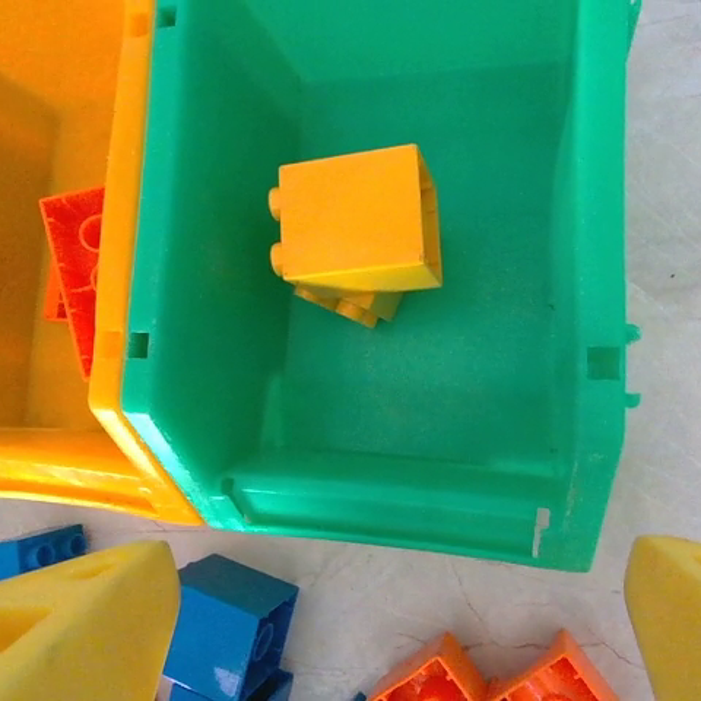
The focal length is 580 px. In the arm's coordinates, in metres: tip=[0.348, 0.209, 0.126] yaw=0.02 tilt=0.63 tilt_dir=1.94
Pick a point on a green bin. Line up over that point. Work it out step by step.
Green bin: pixel (457, 430)
Going straight down, the gripper lands at: (458, 509)
Error right in the picture ~ -0.006 m
Error up in the picture ~ 0.021 m
Picture right, in the arm's axes = (cos(yaw), sin(yaw)) = (cos(0.02), sin(0.02)) = (1.000, 0.020)
Picture up, in the arm's axes = (-sin(yaw), cos(yaw)) = (-0.020, 1.000)
Move = error right * picture right + error up * picture up = -0.006 * (1.000, 0.020) + 0.021 * (-0.020, 1.000) = (-0.006, 0.021) m
Target = tip + move = (0.348, 0.209) + (-0.006, 0.021) = (0.342, 0.230) m
Distance to move = sqrt((-0.006)**2 + 0.021**2) = 0.022 m
Lined up before the move (within 0.02 m)? 0.022 >= 0.02, so no
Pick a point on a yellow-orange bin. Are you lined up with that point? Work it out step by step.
Yellow-orange bin: pixel (38, 83)
Going straight down, the gripper lands at: (458, 509)
Error right in the picture ~ -0.172 m
Error up in the picture ~ 0.164 m
Picture right, in the arm's axes = (cos(yaw), sin(yaw)) = (cos(0.02), sin(0.02)) = (1.000, 0.020)
Picture up, in the arm's axes = (-sin(yaw), cos(yaw)) = (-0.020, 1.000)
Move = error right * picture right + error up * picture up = -0.172 * (1.000, 0.020) + 0.164 * (-0.020, 1.000) = (-0.175, 0.161) m
Target = tip + move = (0.348, 0.209) + (-0.175, 0.161) = (0.173, 0.370) m
Distance to move = sqrt((-0.175)**2 + 0.161**2) = 0.238 m
Lined up (within 0.02 m)? 0.238 >= 0.02, so no
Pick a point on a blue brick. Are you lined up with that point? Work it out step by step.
Blue brick: pixel (9, 558)
Going straight down, the gripper lands at: (458, 509)
Error right in the picture ~ -0.172 m
Error up in the picture ~ -0.026 m
Picture right, in the arm's axes = (cos(yaw), sin(yaw)) = (cos(0.02), sin(0.02)) = (1.000, 0.020)
Picture up, in the arm's axes = (-sin(yaw), cos(yaw)) = (-0.020, 1.000)
Move = error right * picture right + error up * picture up = -0.172 * (1.000, 0.020) + (-0.026) * (-0.020, 1.000) = (-0.171, -0.029) m
Target = tip + move = (0.348, 0.209) + (-0.171, -0.029) = (0.177, 0.180) m
Distance to move = sqrt((-0.171)**2 + (-0.029)**2) = 0.173 m
Lined up (within 0.02 m)? 0.173 >= 0.02, so no
